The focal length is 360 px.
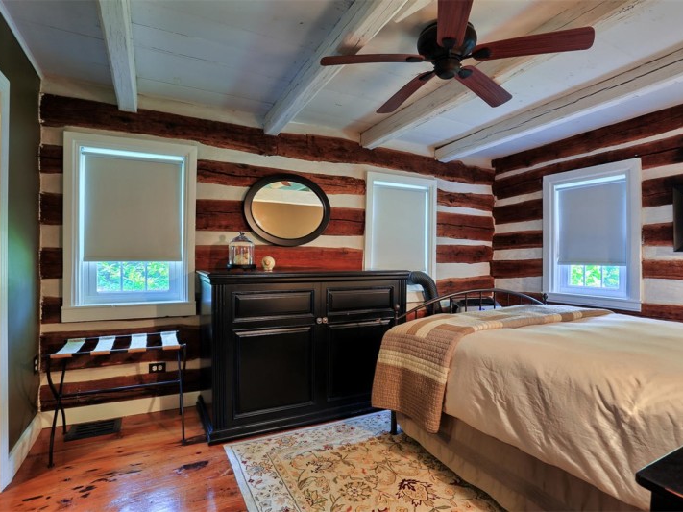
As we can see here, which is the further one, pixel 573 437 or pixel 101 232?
pixel 101 232

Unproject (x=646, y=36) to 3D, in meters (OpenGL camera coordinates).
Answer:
(1.75, 1.26, -2.01)

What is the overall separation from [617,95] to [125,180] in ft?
12.0

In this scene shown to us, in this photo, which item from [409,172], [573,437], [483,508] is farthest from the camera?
[409,172]

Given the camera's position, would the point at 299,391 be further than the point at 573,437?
Yes

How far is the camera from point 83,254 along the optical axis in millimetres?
2773

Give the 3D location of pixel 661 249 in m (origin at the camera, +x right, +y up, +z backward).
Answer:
(2.71, 0.06, -2.96)

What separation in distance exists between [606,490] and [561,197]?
3260 millimetres

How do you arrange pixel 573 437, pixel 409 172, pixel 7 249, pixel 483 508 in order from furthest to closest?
pixel 409 172 → pixel 7 249 → pixel 483 508 → pixel 573 437

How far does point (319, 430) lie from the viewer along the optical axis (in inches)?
103

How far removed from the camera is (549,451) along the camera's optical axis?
141cm

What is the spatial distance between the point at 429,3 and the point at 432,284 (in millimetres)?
2602

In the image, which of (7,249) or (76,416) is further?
(76,416)

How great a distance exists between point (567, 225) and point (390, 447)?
2.90 m

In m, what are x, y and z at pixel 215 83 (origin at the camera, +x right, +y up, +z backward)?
(-0.92, 1.27, -2.72)

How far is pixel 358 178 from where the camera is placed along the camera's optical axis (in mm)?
3722

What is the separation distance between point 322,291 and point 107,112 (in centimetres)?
211

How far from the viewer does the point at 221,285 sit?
2445 millimetres

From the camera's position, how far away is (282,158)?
11.1 feet

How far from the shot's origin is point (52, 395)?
2.73 metres

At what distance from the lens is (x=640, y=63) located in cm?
229

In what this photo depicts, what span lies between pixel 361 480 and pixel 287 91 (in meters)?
2.61

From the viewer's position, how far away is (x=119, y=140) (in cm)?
283
